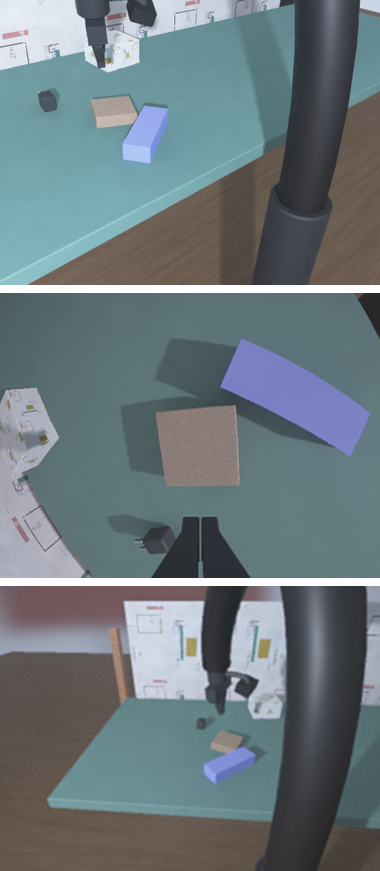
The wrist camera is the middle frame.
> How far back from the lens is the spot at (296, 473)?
It's about 19.2 cm away.
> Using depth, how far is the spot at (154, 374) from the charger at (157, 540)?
About 18.8 cm, straight-line.
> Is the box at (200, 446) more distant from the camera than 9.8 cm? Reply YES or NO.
YES
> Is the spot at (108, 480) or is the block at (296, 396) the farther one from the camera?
I'd go with the spot at (108, 480).
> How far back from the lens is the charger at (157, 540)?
21.4 cm, roughly.
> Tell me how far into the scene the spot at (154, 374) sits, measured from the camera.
Its depth is about 21.0 cm.
